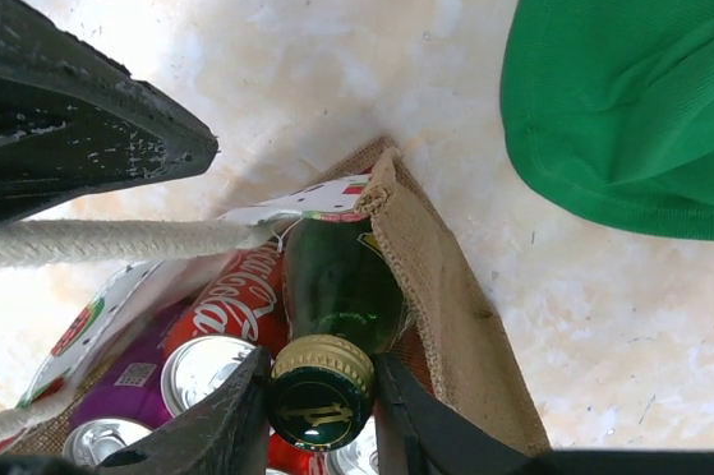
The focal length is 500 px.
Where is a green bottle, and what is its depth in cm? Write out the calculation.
Pixel: (346, 312)
Edge pixels: (290, 329), (394, 341)
Size in pixels = sqrt((394 - 290)**2 + (341 - 329)**2) = 105 px
Physical size ~ 3.3 cm
Depth = focal length * physical size / size in pixels = 500 * 3.3 / 105 = 15.7 cm
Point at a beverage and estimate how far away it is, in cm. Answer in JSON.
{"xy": [239, 305], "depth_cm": 20.6}
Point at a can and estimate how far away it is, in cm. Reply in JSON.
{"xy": [97, 439], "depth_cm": 21.8}
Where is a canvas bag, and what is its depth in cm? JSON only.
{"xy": [477, 392], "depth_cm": 19.2}
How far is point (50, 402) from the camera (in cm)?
21.4
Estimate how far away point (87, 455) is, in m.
0.220
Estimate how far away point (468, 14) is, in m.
0.254
